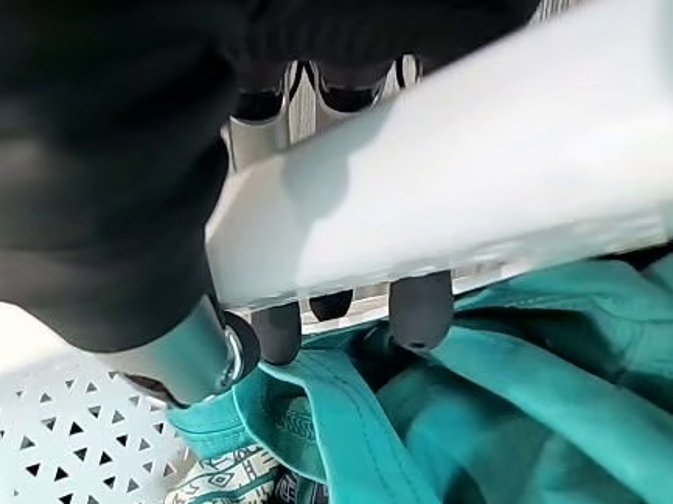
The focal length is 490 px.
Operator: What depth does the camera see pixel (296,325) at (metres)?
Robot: 0.128
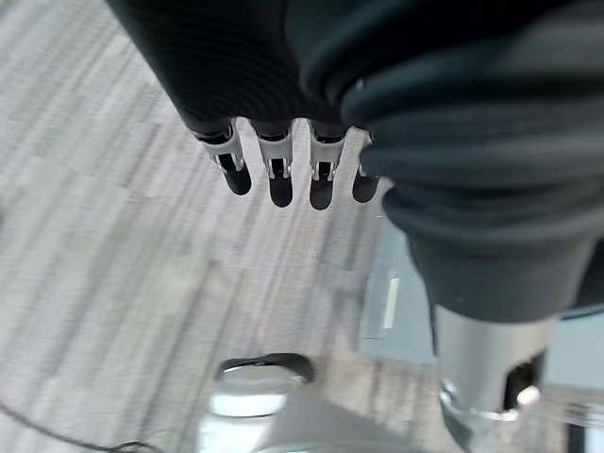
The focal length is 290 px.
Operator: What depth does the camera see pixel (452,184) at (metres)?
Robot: 0.054
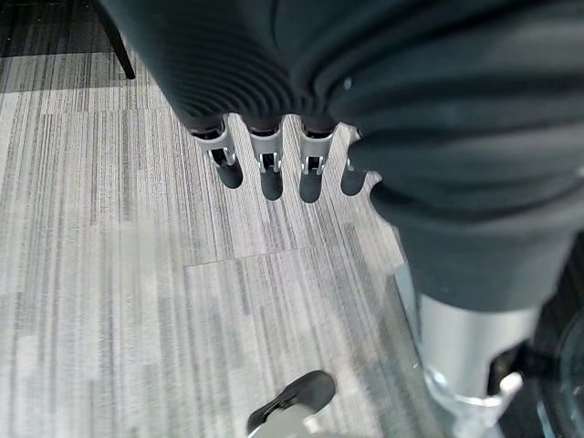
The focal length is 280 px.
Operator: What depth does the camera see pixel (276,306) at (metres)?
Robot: 0.589
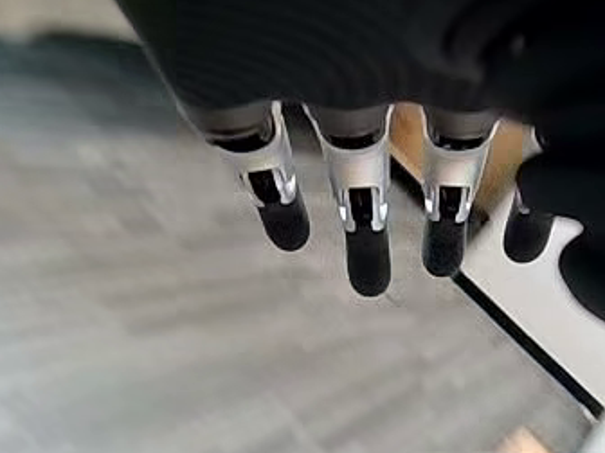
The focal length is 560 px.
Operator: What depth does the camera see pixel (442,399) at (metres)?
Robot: 1.139
